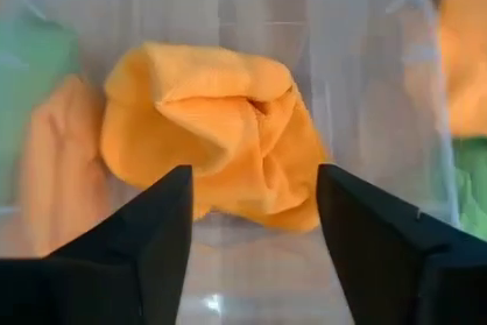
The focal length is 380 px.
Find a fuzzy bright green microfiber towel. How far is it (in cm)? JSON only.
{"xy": [9, 62], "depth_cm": 22.5}
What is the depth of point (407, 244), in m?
0.064
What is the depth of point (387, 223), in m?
0.071
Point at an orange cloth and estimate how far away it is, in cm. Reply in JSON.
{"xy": [206, 111], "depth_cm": 25.7}
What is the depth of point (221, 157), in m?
0.267
